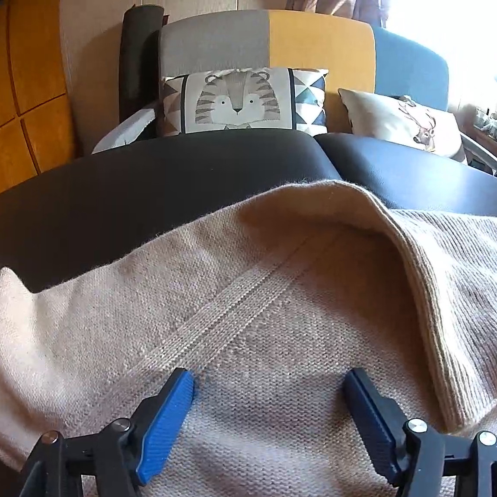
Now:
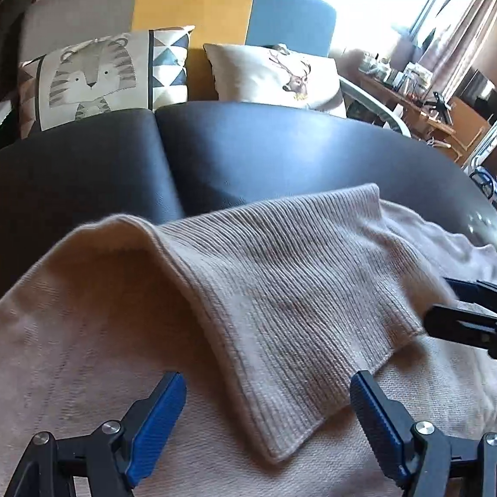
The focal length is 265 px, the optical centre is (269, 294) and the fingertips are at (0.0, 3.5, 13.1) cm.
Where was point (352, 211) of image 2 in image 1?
out of view
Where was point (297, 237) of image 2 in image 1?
[468, 243]
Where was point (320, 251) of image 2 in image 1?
[486, 259]
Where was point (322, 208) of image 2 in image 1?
[481, 227]
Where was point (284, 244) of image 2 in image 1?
[460, 246]
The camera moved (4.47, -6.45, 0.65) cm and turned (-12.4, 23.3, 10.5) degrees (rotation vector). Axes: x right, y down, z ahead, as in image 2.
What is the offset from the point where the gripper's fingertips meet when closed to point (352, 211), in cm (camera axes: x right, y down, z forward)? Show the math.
Same point in image 1: out of view, so can't triangulate
Depth ≈ 22.0 cm
Right of the camera ≈ 7.4 cm
Down from the camera ≈ -7.4 cm
From the fingertips = (right, down, depth) - fingertips = (7.4, -7.4, 22.0) - (0.0, 3.5, 13.1) = (7.4, -10.9, 8.9) cm
Would closing now pinch that exact spot? no
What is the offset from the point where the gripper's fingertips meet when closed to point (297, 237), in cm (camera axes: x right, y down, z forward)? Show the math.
Same point in image 1: (468, 243)
Lens distortion: too large to triangulate
Depth ≈ 18.8 cm
Right of the camera = (x - centre x) · depth / focal length = (297 - 269) · 18.8 / 265 = 2.0 cm
Down from the camera = (y - centre y) · depth / focal length = (237 - 294) · 18.8 / 265 = -4.0 cm
From the fingertips = (right, down, depth) - fingertips = (2.0, -4.0, 18.8) - (0.0, 3.5, 13.1) = (2.0, -7.5, 5.7) cm
Would closing now pinch that exact spot? no
